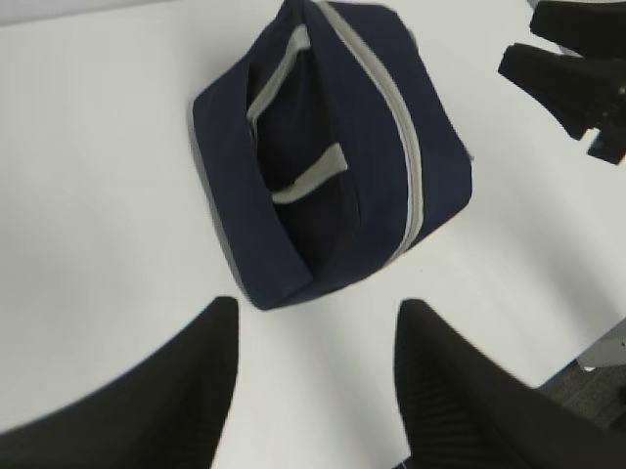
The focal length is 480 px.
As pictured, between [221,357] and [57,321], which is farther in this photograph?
[57,321]

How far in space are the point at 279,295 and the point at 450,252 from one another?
0.784ft

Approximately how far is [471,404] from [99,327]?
1.398ft

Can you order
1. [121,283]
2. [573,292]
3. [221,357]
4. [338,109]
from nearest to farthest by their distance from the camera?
[221,357] → [338,109] → [121,283] → [573,292]

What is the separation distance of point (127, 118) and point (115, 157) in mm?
47

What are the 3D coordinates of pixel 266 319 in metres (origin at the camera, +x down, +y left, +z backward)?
(0.102, 0.047, -0.482)

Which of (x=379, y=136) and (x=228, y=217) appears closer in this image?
(x=379, y=136)

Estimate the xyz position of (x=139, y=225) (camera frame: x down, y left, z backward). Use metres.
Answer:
(0.007, 0.171, -0.475)

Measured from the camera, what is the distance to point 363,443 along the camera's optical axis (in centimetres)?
47.1

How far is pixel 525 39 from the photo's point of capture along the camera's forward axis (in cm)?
75.1

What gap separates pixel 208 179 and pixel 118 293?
0.139 meters

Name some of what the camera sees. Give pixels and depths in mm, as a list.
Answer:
- bag [333, 147]: 330 mm

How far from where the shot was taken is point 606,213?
67.8 centimetres

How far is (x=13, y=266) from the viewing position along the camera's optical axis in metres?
0.430

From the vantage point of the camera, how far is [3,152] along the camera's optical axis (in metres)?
0.459

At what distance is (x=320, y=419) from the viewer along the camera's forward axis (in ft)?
1.527

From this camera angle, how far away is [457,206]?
385 mm

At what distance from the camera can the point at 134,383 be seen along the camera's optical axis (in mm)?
76
